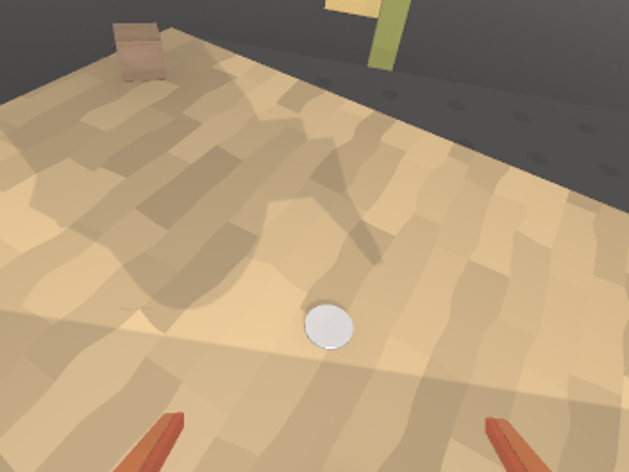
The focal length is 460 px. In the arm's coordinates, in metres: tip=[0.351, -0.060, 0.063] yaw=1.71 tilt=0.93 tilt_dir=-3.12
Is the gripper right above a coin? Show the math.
Coin: at (327, 328)
Where the gripper would land, going straight down: (313, 466)
Offset right in the picture ≈ 0.003 m
Offset up in the picture ≈ 0.050 m
Picture right, in the arm's axes = (cos(yaw), sin(yaw)) = (cos(1.71), sin(1.71)) = (-0.139, 0.990)
Picture up, in the arm's axes = (-sin(yaw), cos(yaw)) = (-0.990, -0.139)
Move = offset right × picture right + offset up × picture up = 0.003 × (-0.139, 0.990) + 0.050 × (-0.990, -0.139) = (-0.050, -0.004) m
Goal = tip + move = (0.351, -0.060) + (-0.050, -0.004) = (0.301, -0.064) m
Distance to move = √((-0.050)² + (-0.004)²) = 0.050 m
Lined up (within 0.02 m)? 0.050 ≥ 0.02, so no
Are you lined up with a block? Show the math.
Block: at (140, 52)
Where the gripper would land, going straight down: (313, 466)
Offset right in the picture ≈ -0.114 m
Offset up in the picture ≈ 0.214 m
Picture right, in the arm's axes = (cos(yaw), sin(yaw)) = (cos(1.71), sin(1.71)) = (-0.139, 0.990)
Picture up, in the arm's axes = (-sin(yaw), cos(yaw)) = (-0.990, -0.139)
Move = offset right × picture right + offset up × picture up = -0.114 × (-0.139, 0.990) + 0.214 × (-0.990, -0.139) = (-0.196, -0.143) m
Goal = tip + move = (0.351, -0.060) + (-0.196, -0.143) = (0.155, -0.203) m
Distance to move = √((-0.196)² + (-0.143)²) = 0.243 m
Lined up (within 0.02 m)? 0.243 ≥ 0.02, so no
